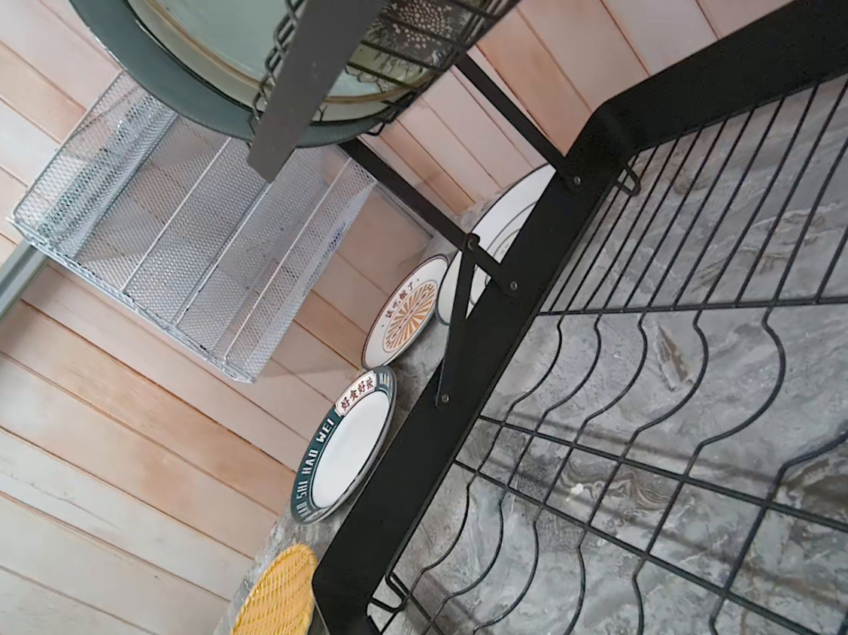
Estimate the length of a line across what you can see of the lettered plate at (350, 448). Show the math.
Real size ~ 19.7 cm
Opposite edges: (306, 524), (387, 367)
Apparent size = sqrt((387 - 306)**2 + (524 - 367)**2) = 177 px
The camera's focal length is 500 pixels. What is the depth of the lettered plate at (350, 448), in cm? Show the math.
Distance = focal length * real size / apparent size = 500 * 19.7 / 177 = 55.6 cm
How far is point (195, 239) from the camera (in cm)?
60.9
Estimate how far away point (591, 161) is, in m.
0.397
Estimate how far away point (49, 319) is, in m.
0.655
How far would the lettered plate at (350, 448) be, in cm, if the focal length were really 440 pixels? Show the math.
Distance = focal length * real size / apparent size = 440 * 19.7 / 177 = 49.0 cm
